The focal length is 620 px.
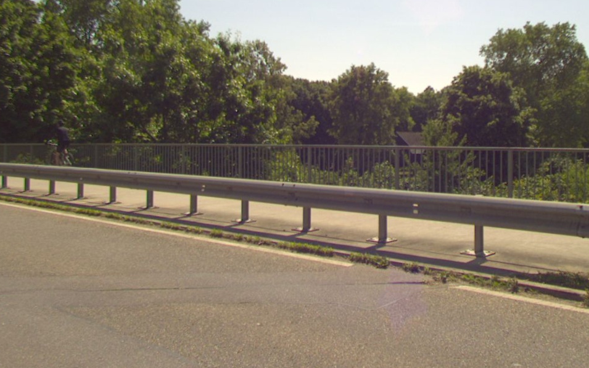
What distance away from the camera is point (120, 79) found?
23.2 m

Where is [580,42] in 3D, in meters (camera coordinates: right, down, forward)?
(33.65, -16.10, 68.50)

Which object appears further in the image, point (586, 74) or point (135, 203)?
point (586, 74)

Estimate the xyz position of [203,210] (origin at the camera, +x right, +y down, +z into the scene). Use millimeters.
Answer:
(-1499, 413, 10651)

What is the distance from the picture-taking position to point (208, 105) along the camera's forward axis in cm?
2519

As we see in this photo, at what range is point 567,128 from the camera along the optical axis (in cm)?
6611

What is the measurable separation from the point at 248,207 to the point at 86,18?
49266 millimetres

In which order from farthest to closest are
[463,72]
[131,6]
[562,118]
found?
[562,118]
[131,6]
[463,72]

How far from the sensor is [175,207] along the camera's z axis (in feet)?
36.9

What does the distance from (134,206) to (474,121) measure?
37.0m

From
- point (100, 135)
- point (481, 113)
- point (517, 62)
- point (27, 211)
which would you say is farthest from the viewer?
point (517, 62)

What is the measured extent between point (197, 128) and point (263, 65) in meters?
36.5

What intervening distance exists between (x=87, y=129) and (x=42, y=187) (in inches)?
430

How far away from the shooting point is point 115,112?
24.8 metres

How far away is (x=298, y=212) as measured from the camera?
1005 cm

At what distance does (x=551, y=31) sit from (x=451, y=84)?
3306 centimetres

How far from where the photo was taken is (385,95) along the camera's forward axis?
7297 centimetres

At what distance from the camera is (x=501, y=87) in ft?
145

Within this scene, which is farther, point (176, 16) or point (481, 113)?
point (176, 16)

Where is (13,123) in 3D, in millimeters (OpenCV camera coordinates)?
(-15789, -3433, 36212)

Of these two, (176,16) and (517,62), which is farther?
(517,62)

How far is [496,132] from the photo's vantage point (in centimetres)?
4254

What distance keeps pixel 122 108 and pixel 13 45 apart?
1684 centimetres
